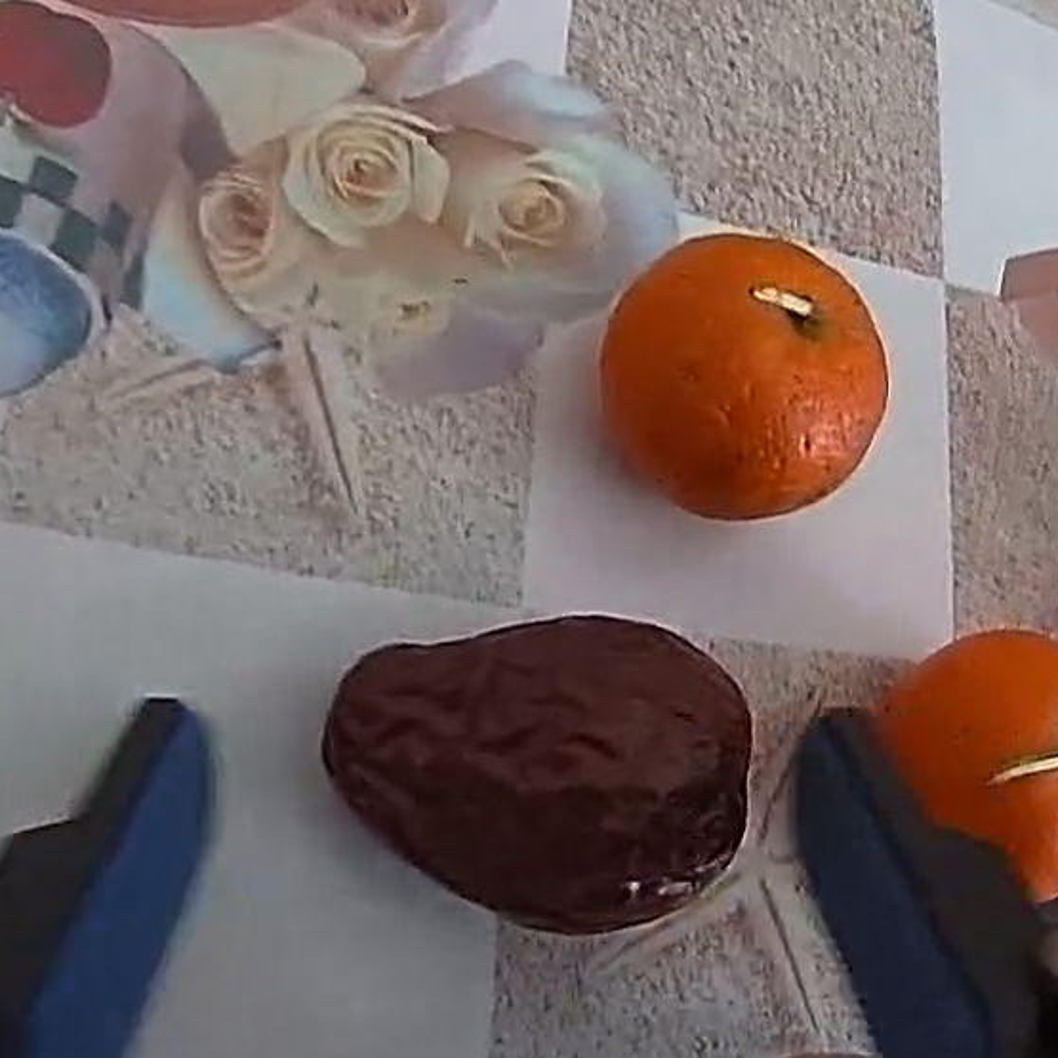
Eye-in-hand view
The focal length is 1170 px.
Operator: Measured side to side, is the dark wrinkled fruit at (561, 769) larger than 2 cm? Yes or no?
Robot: Yes.
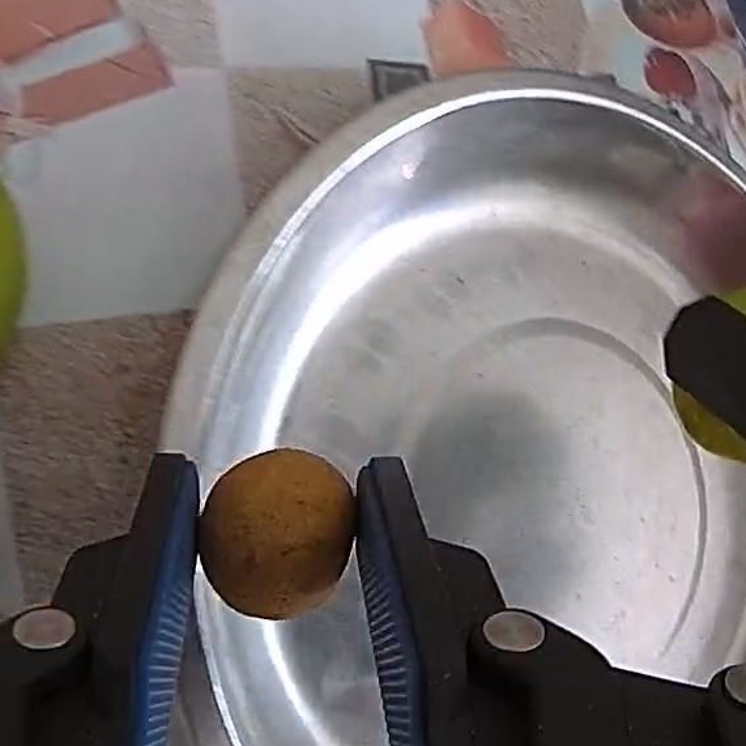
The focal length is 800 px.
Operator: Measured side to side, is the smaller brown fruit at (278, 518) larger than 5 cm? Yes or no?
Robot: No.
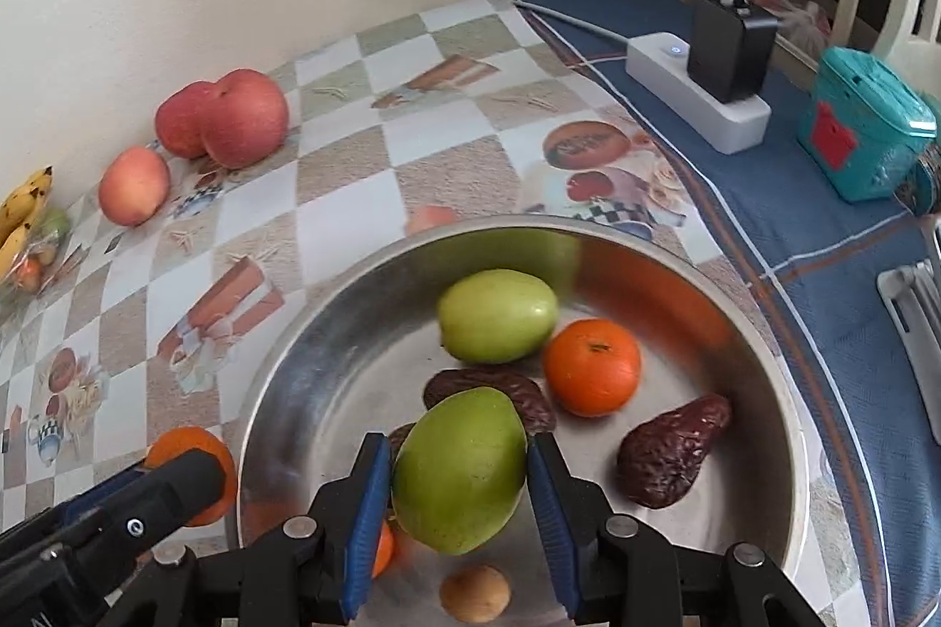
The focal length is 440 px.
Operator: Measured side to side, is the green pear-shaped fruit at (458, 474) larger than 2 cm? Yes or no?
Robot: Yes.
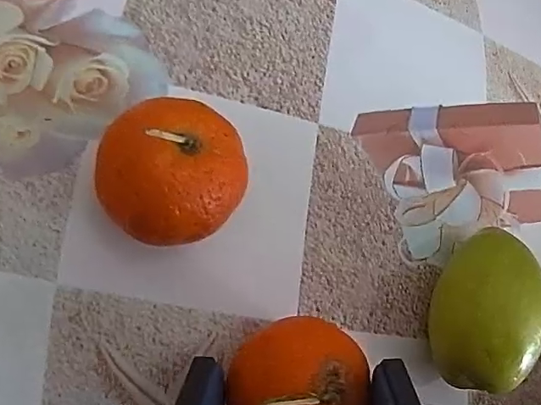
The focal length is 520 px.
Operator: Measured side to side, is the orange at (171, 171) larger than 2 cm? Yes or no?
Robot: Yes.
